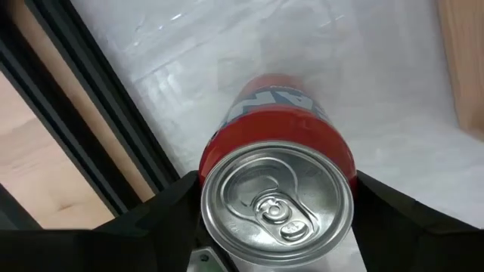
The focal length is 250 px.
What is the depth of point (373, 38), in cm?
17.4
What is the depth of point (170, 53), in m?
0.197
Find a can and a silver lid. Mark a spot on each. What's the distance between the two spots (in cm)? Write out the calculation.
Can: at (277, 171), depth ~ 8.2 cm
Silver lid: at (277, 199), depth ~ 8.4 cm
Difference across the image ~ 1.0 cm
Depth difference = 8.4 - 8.2 = 0.2 cm
Straight-line distance = sqrt(difference across the image**2 + depth difference**2) = sqrt(1.0**2 + 0.2**2) = 1.0 cm
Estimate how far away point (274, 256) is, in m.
0.091
